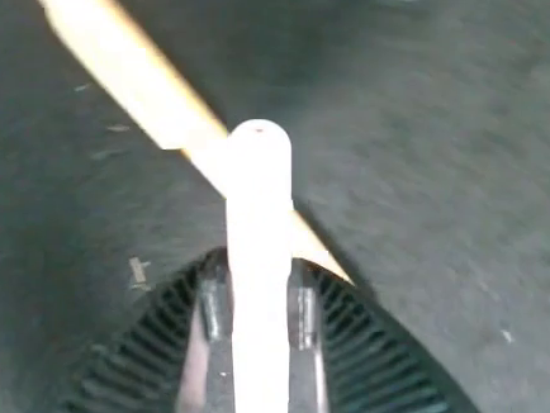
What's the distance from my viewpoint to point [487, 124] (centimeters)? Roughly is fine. 17 centimeters
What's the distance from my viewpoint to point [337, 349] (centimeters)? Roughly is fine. 10 centimeters
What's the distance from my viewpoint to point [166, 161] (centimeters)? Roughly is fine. 17 centimeters
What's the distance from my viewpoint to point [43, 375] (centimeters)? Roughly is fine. 19 centimeters
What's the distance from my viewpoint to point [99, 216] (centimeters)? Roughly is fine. 18 centimeters
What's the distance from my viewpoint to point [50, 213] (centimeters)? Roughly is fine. 17 centimeters
